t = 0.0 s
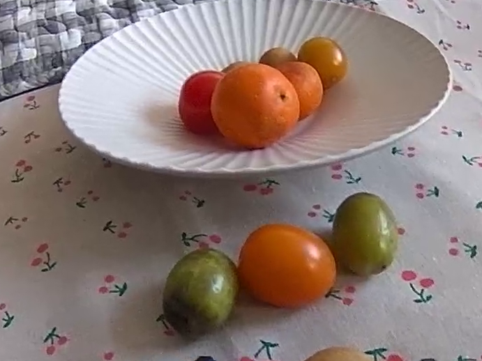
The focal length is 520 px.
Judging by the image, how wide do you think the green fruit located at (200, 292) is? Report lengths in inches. 1.1
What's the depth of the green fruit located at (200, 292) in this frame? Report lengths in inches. 7.0
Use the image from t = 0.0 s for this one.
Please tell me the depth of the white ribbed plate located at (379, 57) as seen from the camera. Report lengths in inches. 11.9
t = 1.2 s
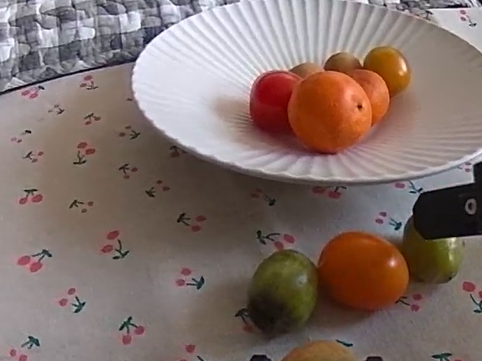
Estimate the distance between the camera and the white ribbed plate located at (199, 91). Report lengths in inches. 11.2
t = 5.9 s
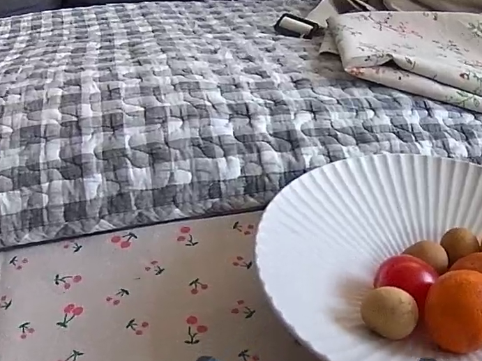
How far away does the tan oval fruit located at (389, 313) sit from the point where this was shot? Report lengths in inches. 9.7
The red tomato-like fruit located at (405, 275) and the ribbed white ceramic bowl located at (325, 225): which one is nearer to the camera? red tomato-like fruit
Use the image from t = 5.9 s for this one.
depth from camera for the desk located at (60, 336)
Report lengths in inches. 10.3
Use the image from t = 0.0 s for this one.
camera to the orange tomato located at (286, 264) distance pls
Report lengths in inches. 7.4
